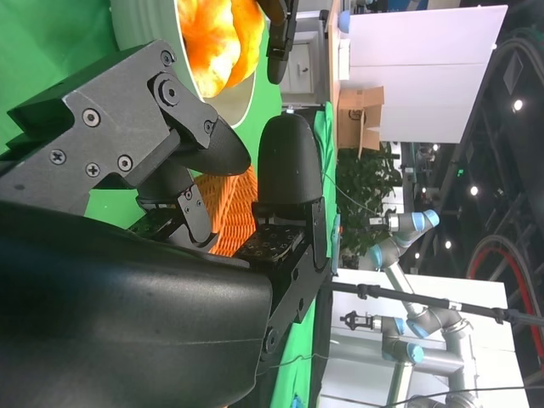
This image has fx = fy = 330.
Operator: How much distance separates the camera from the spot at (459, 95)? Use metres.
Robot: 2.39
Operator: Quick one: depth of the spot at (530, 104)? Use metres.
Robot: 3.70
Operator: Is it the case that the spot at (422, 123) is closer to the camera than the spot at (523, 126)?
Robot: yes
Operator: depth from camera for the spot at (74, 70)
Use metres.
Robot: 0.27
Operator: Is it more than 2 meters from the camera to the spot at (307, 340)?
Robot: no
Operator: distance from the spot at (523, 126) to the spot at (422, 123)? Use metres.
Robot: 2.18
